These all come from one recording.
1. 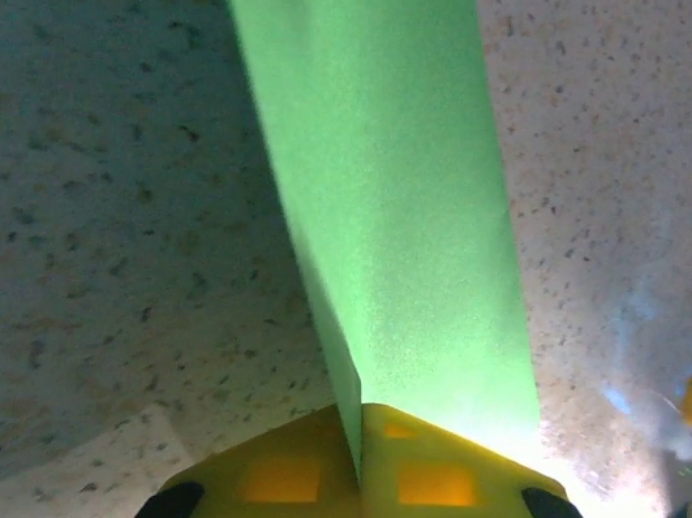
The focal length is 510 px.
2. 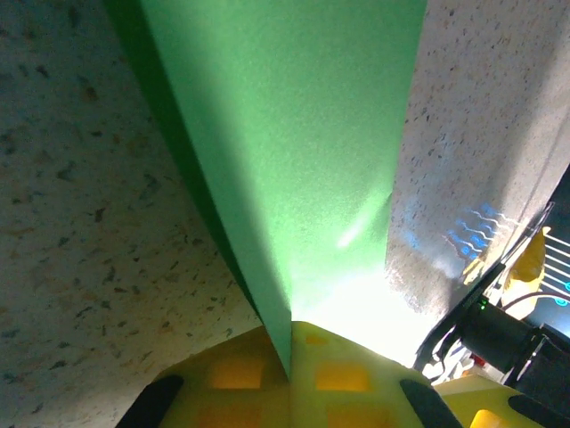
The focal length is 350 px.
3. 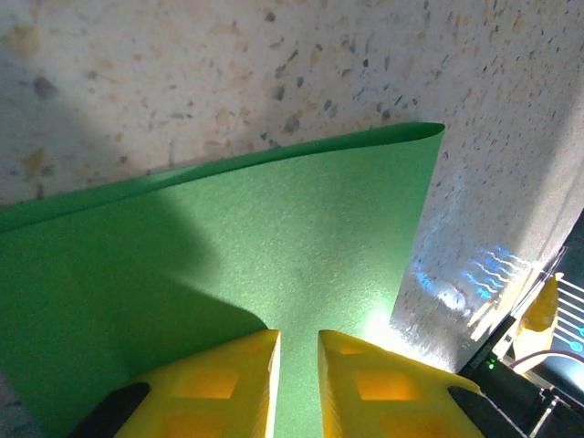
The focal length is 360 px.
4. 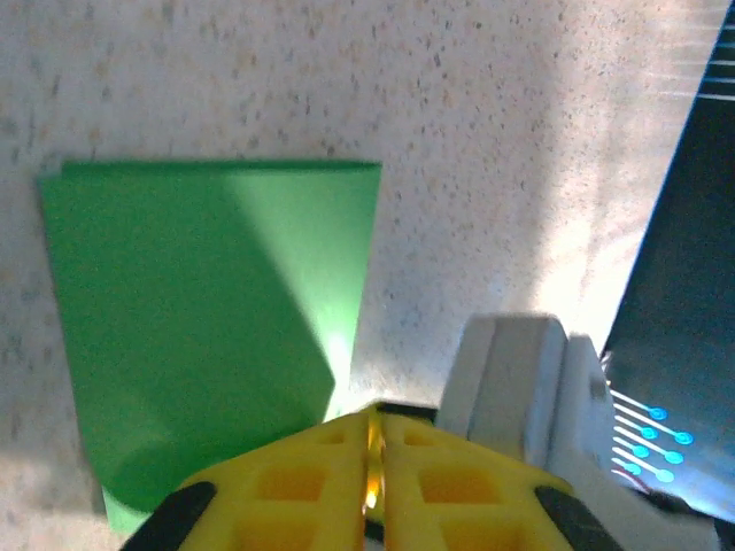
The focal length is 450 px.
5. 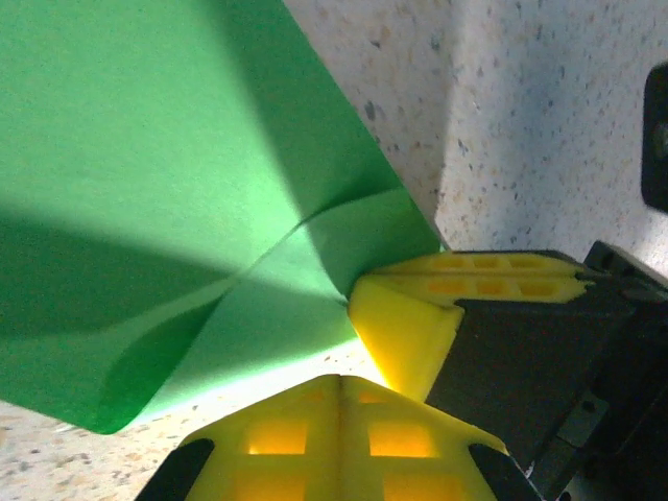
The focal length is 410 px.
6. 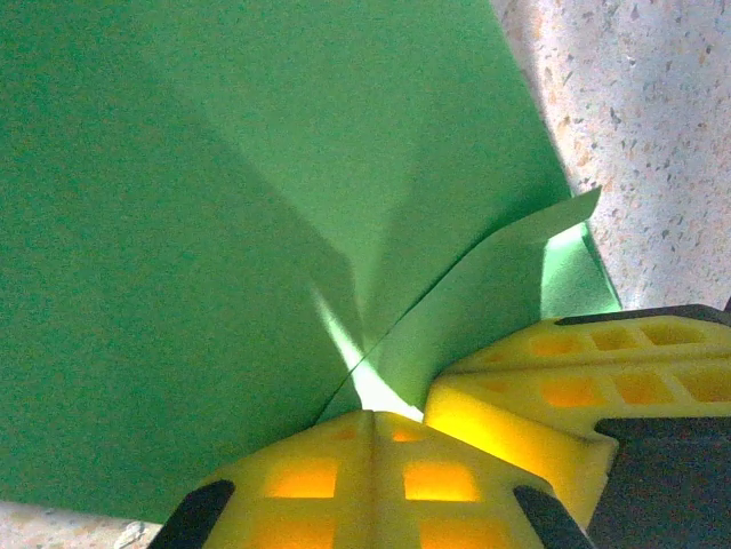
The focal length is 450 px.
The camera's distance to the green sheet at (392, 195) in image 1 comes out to 11.3 cm.
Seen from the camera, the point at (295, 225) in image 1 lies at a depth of 10.1 cm.
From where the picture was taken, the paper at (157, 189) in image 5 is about 8.6 cm away.
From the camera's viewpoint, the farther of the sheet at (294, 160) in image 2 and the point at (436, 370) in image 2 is the point at (436, 370) in image 2.
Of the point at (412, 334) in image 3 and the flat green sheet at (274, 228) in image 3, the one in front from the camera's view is the flat green sheet at (274, 228) in image 3.
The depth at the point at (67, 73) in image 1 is 7.2 cm.
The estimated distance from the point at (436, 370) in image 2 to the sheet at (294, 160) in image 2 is 41.3 cm.
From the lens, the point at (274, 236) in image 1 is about 10.0 cm away.
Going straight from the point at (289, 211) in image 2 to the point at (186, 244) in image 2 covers 3.0 cm.
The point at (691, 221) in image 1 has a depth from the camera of 21.5 cm.
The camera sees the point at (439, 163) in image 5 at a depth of 12.9 cm.
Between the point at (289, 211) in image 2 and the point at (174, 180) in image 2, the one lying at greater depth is the point at (289, 211) in image 2.
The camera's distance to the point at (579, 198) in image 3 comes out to 41.8 cm.
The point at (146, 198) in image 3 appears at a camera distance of 5.1 cm.
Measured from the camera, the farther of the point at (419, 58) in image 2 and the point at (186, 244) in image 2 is the point at (419, 58) in image 2.
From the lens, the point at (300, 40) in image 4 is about 12.3 cm away.
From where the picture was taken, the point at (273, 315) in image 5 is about 11.7 cm away.
